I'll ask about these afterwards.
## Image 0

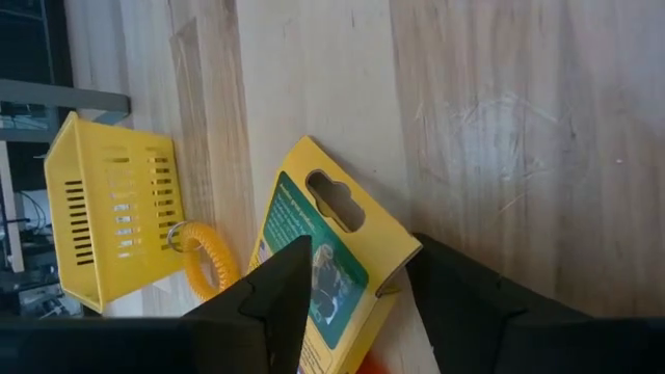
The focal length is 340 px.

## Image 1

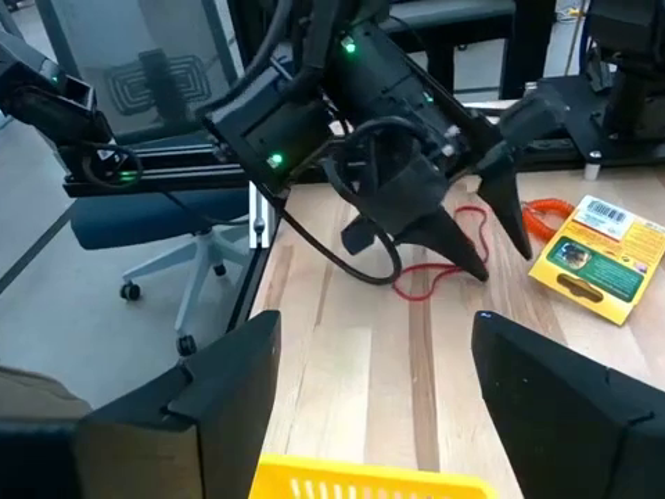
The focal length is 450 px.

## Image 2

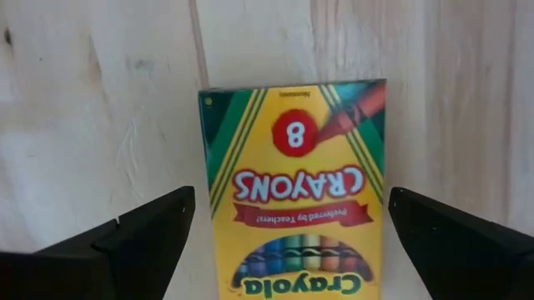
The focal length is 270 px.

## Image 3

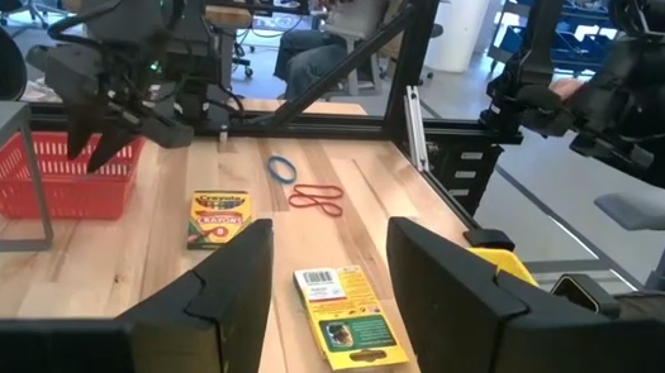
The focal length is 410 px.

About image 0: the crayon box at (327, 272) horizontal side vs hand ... left
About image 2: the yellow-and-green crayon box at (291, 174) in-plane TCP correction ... left 0.2 cm / up 1.2 cm
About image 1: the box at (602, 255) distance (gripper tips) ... 30.0 cm
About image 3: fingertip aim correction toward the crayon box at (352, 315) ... right 3.9 cm / down 20.1 cm
